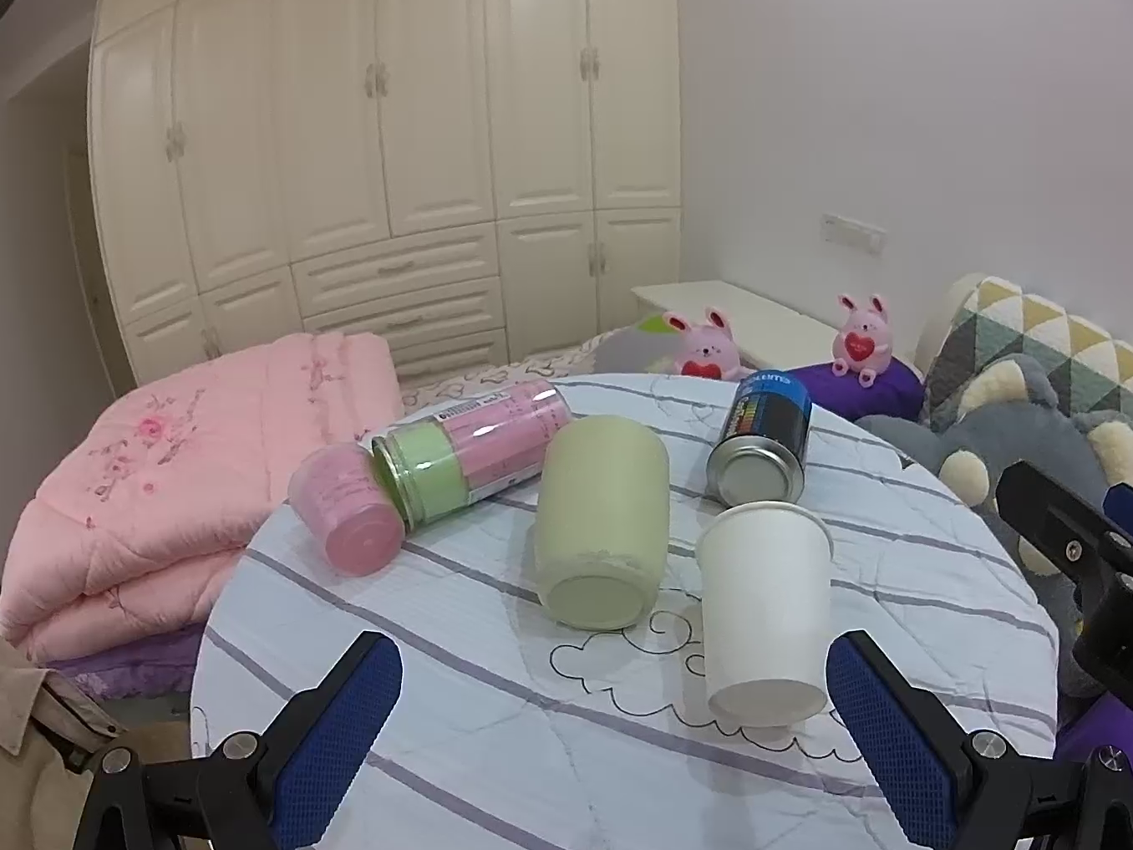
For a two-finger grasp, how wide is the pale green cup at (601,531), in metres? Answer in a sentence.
The estimated width of the pale green cup at (601,531) is 0.068 m.
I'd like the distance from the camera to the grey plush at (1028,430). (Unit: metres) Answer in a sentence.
The distance between the camera and the grey plush at (1028,430) comes out to 0.597 m.
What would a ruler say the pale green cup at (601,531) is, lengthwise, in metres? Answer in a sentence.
Tip to tip, the pale green cup at (601,531) measures about 0.117 m.
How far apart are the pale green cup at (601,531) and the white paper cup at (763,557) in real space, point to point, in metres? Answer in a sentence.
The pale green cup at (601,531) and the white paper cup at (763,557) sit about 0.076 m from each other.
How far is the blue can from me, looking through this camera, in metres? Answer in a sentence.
Looking through the camera, the blue can is about 0.307 m away.
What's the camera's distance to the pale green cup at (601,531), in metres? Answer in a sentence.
Measured from the camera, the pale green cup at (601,531) is 0.242 m away.
